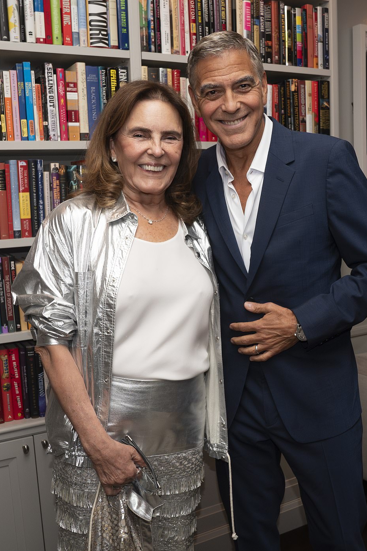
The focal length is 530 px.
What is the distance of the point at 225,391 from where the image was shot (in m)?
1.60

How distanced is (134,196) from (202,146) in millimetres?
876

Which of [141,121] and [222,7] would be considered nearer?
[141,121]

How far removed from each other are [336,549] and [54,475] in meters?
0.84

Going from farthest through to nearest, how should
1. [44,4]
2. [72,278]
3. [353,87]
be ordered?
[353,87] → [44,4] → [72,278]

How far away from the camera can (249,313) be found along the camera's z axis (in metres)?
1.51

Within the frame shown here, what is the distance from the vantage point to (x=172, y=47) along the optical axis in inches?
82.8

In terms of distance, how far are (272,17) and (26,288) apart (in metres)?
1.71

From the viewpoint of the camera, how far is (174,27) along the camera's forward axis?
210 cm

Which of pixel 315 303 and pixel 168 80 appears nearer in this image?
pixel 315 303

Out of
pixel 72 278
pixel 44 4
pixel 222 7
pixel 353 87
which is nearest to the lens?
pixel 72 278

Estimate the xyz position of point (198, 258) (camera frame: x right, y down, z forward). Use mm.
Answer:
(44, -48, 1510)

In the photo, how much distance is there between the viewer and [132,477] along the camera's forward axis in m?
1.34

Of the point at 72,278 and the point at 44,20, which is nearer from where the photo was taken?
the point at 72,278

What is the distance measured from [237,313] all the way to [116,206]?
1.51 feet

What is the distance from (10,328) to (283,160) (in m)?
1.14

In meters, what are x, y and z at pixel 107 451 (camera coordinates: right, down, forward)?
(-0.19, 0.43, 1.31)

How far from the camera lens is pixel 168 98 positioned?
1.46m

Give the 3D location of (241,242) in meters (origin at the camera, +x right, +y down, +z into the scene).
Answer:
(0.17, -0.10, 1.53)

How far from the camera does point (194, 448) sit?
4.89 feet

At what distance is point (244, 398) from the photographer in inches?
61.8

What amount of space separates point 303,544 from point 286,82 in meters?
2.08

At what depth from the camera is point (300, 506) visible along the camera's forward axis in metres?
2.53
